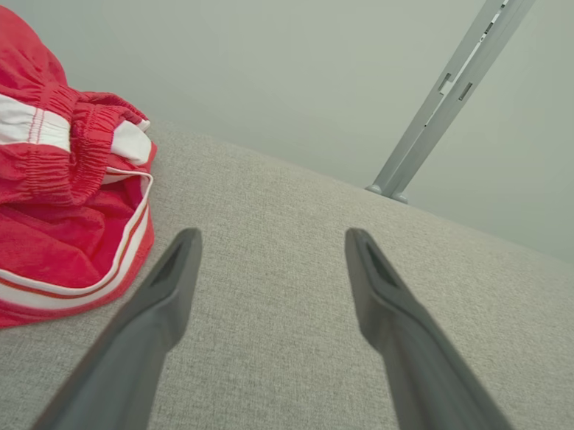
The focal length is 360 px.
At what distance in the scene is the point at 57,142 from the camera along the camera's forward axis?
175 mm

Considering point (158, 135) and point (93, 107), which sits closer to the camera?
point (93, 107)

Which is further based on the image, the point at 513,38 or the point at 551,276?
the point at 513,38

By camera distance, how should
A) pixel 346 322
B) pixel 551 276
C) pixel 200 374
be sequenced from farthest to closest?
pixel 551 276 > pixel 346 322 > pixel 200 374

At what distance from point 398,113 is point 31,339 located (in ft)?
2.335

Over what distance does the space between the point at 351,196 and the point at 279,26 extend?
379 millimetres

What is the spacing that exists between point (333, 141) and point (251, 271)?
1.806 ft

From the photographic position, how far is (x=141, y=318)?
73 millimetres

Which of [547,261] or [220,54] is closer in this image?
[547,261]

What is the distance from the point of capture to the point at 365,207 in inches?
16.63

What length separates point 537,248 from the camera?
3.025 ft

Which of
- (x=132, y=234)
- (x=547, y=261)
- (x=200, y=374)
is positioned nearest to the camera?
(x=200, y=374)

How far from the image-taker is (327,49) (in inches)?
25.93

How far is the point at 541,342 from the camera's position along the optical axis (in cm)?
33.0

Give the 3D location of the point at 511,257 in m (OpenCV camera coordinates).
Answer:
(0.287, 0.055, 0.477)

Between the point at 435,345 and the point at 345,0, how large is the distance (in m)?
0.673

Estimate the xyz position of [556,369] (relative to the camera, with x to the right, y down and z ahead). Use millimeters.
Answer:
(227, 130, 309)

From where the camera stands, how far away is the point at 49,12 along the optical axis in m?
0.597

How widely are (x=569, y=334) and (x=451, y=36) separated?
0.525 metres

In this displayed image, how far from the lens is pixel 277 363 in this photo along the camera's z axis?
0.692 ft

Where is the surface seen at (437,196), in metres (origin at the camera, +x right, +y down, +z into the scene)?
(0.343, -0.041, 0.851)

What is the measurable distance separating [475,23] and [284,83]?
0.346 meters

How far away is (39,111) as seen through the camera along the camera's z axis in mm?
176
